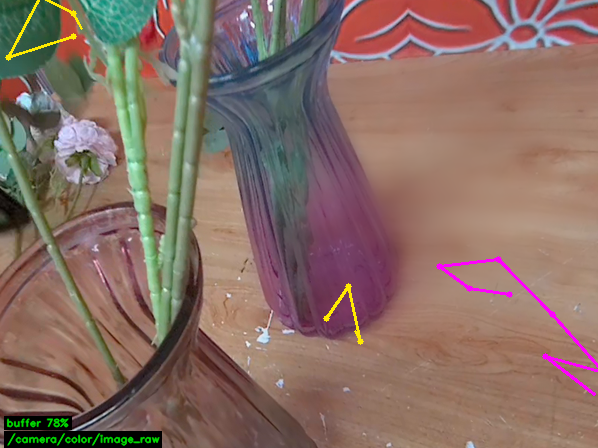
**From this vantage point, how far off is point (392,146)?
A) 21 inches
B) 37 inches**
A

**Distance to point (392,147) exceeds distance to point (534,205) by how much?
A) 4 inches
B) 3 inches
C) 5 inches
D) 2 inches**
A

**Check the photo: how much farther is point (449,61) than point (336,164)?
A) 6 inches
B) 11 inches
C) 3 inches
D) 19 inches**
B

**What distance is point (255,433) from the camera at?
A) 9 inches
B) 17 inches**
A

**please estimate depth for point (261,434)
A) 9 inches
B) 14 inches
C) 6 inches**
A

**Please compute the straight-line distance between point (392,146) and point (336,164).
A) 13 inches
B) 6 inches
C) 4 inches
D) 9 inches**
D

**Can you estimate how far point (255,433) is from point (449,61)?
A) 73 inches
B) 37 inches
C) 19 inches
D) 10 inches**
C

